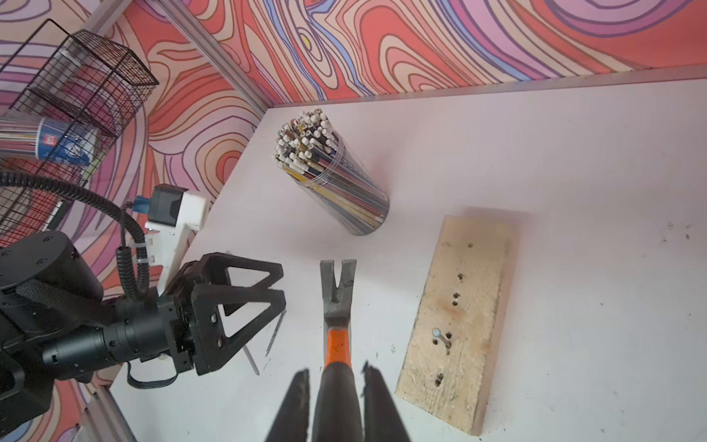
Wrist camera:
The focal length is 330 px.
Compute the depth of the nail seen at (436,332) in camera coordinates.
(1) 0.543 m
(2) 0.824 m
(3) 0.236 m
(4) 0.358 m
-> (4)
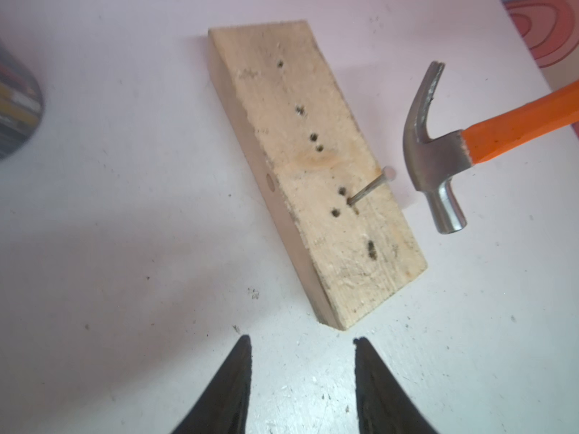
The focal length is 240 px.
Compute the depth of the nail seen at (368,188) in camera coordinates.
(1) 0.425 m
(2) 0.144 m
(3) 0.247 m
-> (2)
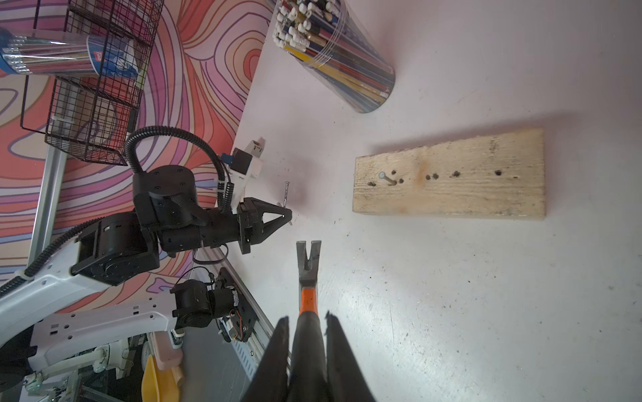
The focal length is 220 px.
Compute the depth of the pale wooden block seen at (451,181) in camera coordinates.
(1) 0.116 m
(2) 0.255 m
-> (2)
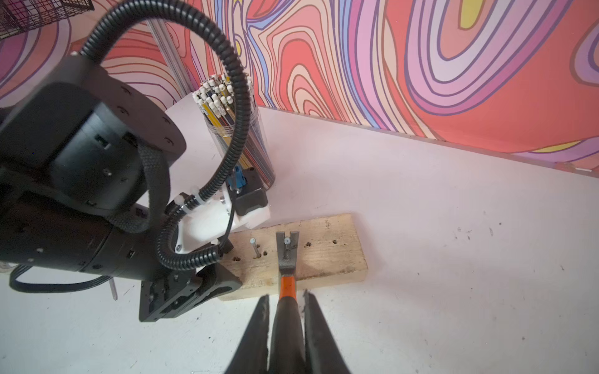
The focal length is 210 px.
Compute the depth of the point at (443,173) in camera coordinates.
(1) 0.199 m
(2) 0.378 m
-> (2)
